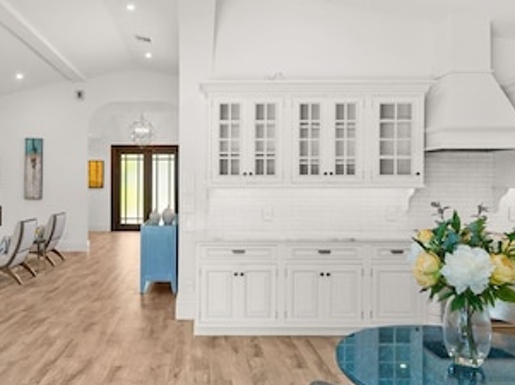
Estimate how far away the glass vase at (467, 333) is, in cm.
188.2
